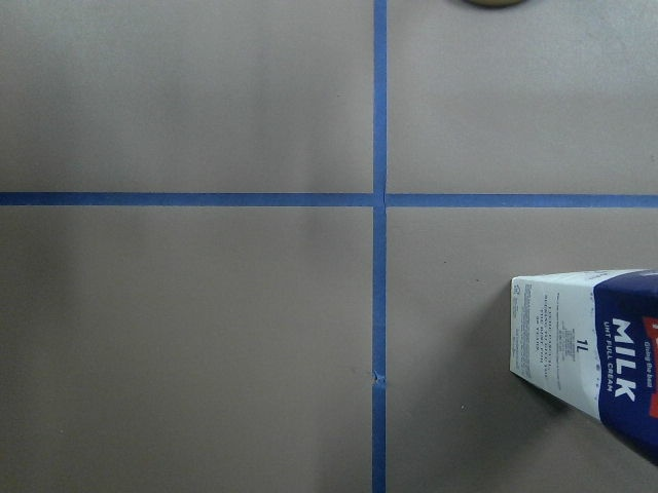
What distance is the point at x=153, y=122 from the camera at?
355 millimetres
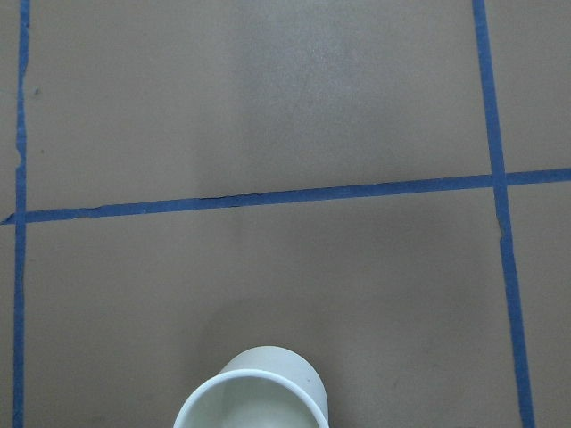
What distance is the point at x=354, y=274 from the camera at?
326 millimetres
